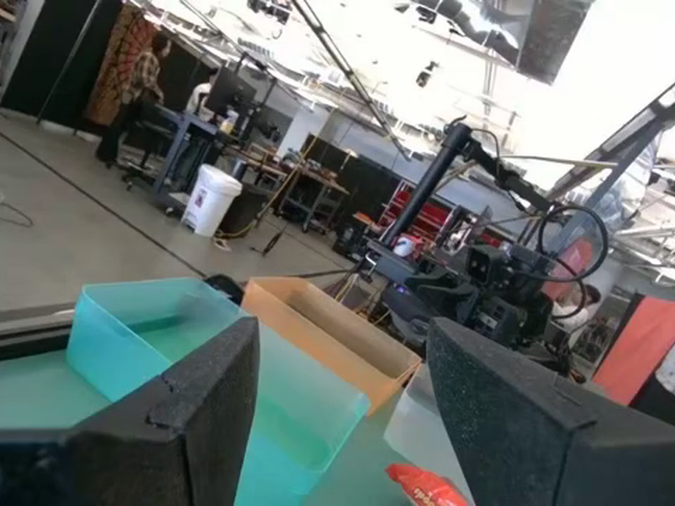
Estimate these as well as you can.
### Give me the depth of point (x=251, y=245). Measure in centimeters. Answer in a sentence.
The range from the camera to point (x=251, y=245) is 432.3 cm.

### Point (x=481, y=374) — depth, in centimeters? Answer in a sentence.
Point (x=481, y=374) is at a depth of 8.1 cm.

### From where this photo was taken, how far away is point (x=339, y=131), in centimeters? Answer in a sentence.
The distance between the lens and point (x=339, y=131) is 491.8 cm.

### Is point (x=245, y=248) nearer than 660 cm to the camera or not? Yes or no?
Yes.

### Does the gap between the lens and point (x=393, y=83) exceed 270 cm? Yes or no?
Yes.

